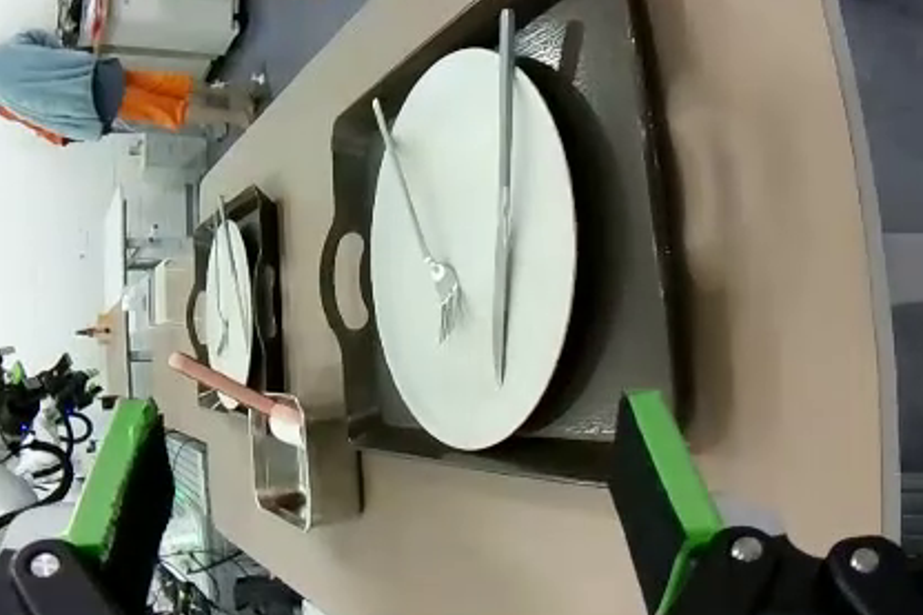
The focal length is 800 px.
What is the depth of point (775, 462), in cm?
31.1
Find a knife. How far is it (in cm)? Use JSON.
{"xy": [506, 18], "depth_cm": 46.4}
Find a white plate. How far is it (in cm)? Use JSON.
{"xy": [447, 121], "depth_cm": 55.1}
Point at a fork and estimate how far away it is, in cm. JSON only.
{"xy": [442, 276], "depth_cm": 55.0}
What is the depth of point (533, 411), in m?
0.442
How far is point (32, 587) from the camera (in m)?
0.085
